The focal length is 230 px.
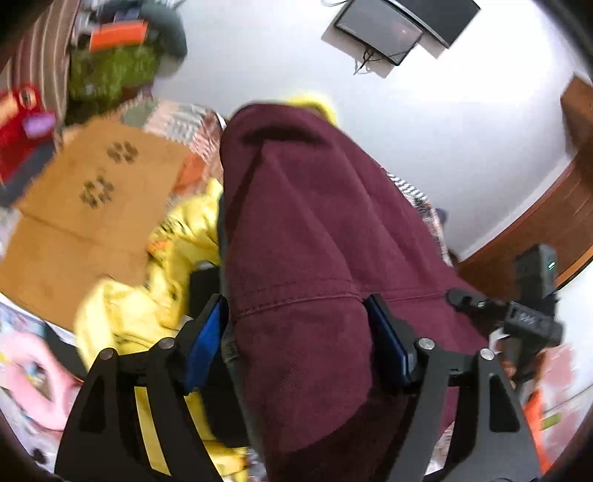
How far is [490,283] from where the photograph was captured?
1606 millimetres

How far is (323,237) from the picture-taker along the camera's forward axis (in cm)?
11.6

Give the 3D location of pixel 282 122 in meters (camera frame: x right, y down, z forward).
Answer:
(-0.010, -0.084, 0.149)

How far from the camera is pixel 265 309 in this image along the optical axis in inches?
3.76

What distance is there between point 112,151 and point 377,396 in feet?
2.123

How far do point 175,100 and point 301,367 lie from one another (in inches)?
62.96

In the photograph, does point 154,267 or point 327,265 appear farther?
point 154,267

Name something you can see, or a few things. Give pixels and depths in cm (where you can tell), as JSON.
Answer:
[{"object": "large maroon garment", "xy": [307, 230], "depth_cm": 11.4}, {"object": "yellow garment", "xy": [178, 252], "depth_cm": 34.8}, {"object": "wall-mounted screen", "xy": [385, 33]}]

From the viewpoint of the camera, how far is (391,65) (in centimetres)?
89.8

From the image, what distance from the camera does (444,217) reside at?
4.994 feet

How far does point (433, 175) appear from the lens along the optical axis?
1.414 m

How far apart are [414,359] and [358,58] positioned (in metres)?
1.345

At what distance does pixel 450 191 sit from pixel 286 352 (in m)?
1.919

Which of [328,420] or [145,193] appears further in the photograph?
[145,193]

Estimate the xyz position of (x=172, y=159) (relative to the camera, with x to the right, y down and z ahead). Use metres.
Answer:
(-0.318, -0.205, 0.492)

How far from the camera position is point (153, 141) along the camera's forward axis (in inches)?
19.03

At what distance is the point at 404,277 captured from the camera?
148 mm

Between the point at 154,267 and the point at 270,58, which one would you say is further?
the point at 270,58
